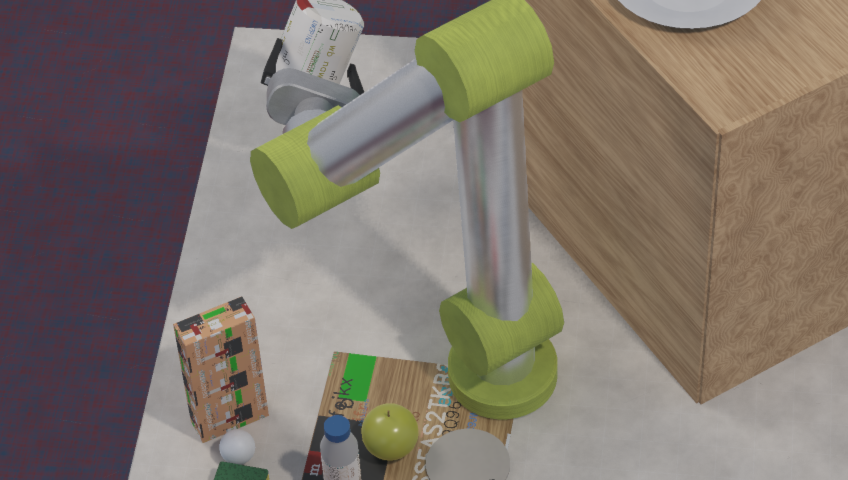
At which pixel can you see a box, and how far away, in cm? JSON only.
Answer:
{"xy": [221, 369], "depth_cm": 294.4}

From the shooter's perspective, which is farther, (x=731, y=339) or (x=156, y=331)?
(x=156, y=331)

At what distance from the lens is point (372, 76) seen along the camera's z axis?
134.48 inches

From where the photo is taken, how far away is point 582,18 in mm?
2850

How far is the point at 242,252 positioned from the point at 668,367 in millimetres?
571

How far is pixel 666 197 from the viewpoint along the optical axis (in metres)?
2.86

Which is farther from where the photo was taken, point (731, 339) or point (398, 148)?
point (731, 339)

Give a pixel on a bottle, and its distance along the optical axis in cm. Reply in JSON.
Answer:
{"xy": [339, 450], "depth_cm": 288.8}

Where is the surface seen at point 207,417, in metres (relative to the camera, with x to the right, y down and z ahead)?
(-0.259, 0.212, 2.996)

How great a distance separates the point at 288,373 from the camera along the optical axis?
3093 mm

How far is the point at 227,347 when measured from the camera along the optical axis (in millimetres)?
2920

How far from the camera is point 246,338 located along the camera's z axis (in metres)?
2.92

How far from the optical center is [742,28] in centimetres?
277.3

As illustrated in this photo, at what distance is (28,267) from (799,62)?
79.63 inches

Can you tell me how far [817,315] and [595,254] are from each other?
284 mm

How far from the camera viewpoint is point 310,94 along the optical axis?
2952 millimetres

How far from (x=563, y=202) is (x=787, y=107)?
19.54 inches

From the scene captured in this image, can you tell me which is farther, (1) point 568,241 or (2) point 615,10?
(1) point 568,241

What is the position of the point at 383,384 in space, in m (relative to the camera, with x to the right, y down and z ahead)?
(-0.050, 0.177, 3.075)
